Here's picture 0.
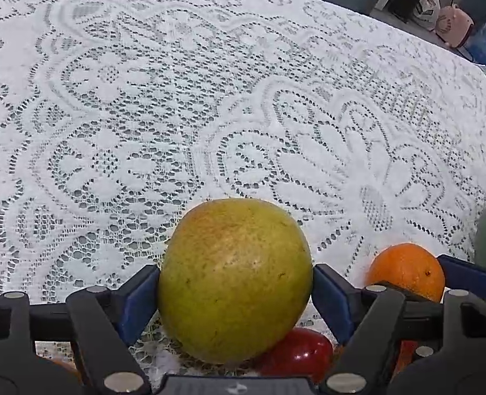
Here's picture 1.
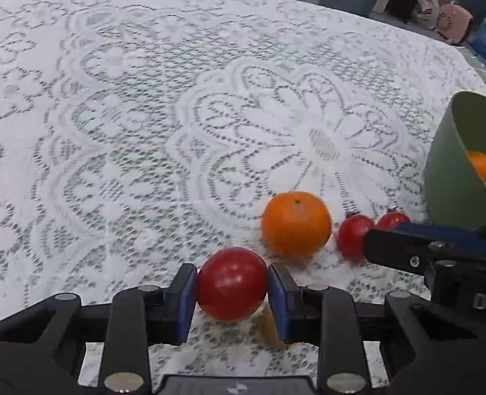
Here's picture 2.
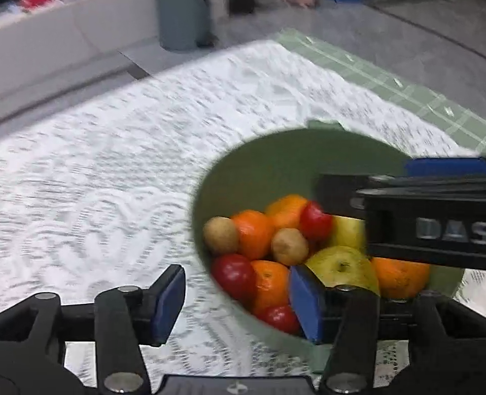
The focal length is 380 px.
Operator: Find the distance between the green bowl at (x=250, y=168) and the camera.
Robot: 31.6 cm.
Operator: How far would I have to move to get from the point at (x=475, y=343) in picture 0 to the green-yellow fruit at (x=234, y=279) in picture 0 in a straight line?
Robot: 7.6 cm.
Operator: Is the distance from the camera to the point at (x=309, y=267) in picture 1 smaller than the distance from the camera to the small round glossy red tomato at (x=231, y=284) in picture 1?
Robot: No.
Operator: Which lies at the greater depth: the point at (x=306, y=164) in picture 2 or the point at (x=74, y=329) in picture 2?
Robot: The point at (x=306, y=164) in picture 2.
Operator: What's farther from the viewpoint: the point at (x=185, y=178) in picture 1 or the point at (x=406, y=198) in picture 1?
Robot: The point at (x=406, y=198) in picture 1.
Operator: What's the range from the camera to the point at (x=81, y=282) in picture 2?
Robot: 30.1 cm.
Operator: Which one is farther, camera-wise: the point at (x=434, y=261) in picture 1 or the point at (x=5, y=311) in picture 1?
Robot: The point at (x=5, y=311) in picture 1.
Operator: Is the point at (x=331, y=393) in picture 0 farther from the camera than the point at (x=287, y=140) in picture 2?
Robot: No.
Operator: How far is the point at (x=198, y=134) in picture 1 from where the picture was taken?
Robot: 29.2 cm.
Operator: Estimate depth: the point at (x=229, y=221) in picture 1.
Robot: 25.3 cm.
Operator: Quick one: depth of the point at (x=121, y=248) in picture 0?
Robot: 17.8 cm.
